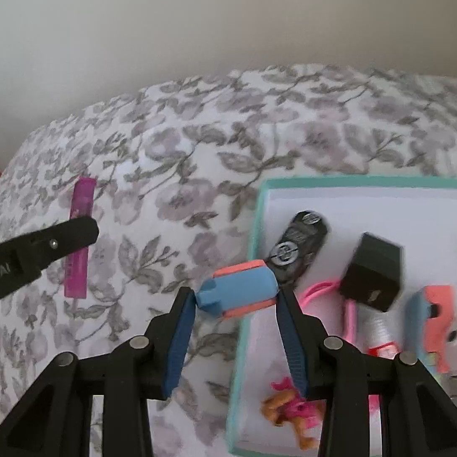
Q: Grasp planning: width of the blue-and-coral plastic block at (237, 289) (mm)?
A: 24 mm.
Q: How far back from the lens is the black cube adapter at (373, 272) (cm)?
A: 14.7 cm.
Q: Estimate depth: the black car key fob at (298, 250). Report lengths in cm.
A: 19.1 cm.
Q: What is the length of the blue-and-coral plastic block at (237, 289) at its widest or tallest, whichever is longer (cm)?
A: 3.8 cm.
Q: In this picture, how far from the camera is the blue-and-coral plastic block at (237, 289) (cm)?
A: 11.4 cm.
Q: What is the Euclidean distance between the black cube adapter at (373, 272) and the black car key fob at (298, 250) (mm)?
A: 61 mm.
